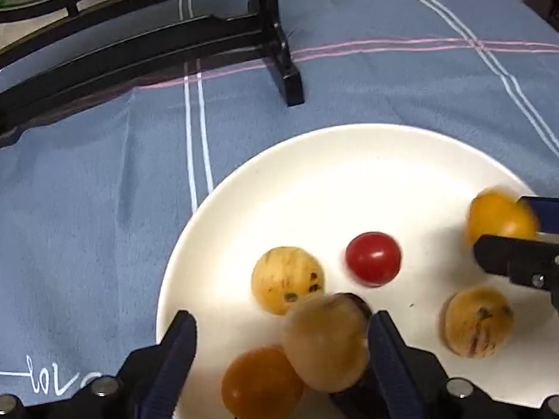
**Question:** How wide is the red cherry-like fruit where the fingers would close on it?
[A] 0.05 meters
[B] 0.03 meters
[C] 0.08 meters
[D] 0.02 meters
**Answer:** B

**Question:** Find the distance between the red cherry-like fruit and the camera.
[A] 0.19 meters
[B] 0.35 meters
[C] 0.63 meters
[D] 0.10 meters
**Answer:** A

